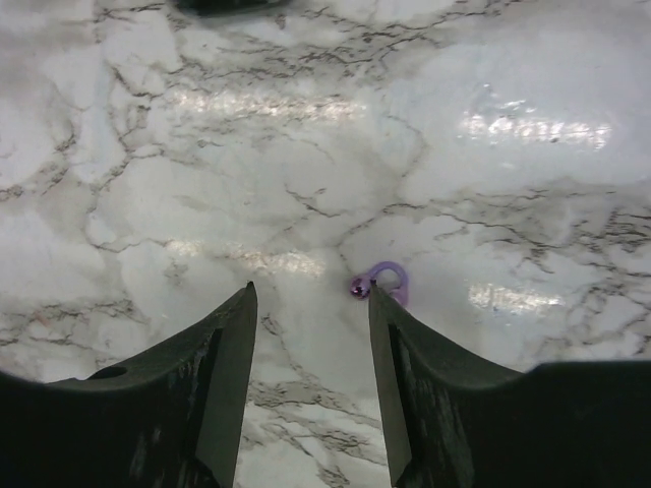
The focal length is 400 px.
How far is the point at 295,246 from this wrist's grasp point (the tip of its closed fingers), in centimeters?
6.0

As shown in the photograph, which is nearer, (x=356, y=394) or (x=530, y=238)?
(x=530, y=238)

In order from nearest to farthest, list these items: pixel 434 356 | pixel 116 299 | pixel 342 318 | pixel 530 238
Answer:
pixel 434 356
pixel 530 238
pixel 342 318
pixel 116 299

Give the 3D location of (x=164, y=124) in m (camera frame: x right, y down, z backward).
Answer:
(-0.085, -0.063, -0.206)

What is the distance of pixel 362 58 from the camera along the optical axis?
0.179m

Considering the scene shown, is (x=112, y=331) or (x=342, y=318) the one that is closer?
(x=342, y=318)

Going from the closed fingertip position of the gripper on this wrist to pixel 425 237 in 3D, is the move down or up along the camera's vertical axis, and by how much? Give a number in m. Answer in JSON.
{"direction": "up", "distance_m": 0.024}

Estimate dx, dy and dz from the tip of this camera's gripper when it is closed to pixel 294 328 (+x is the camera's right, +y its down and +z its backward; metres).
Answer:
(-0.012, 0.025, -0.065)

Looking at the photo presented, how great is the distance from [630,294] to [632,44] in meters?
0.104

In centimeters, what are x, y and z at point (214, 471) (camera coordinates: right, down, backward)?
(-2.7, 5.3, -9.4)

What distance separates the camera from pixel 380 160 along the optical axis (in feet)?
0.612

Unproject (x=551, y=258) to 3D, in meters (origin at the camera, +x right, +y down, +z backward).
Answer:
(0.101, 0.006, -0.179)

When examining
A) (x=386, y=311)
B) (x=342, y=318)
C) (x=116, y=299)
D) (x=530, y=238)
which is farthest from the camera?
(x=116, y=299)

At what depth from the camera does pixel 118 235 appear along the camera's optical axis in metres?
0.226

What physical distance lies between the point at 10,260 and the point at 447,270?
26.1cm

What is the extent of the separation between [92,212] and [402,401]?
0.212 m

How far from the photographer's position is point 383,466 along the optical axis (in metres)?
0.220

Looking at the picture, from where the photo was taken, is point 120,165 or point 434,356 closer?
point 434,356

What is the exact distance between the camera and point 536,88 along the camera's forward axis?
0.547 feet

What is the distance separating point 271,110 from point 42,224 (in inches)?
6.24

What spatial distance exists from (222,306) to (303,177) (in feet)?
0.293

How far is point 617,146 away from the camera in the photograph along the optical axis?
16.5 centimetres

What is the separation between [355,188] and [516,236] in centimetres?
7.7

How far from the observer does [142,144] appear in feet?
0.692

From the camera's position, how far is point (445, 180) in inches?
7.18

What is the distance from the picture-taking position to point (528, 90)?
168mm

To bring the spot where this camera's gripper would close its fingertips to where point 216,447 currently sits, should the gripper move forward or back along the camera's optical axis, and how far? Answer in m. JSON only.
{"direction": "back", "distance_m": 0.053}
